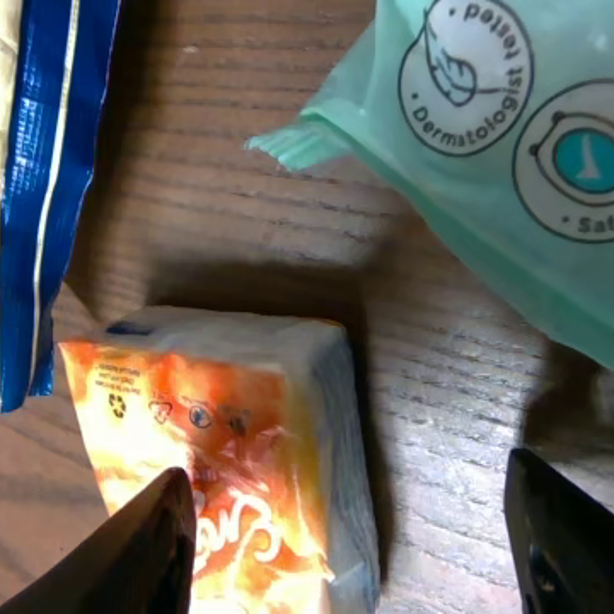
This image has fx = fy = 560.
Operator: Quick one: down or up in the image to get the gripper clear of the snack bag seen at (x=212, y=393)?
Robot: down
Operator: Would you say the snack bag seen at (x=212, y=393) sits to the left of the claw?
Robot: Yes
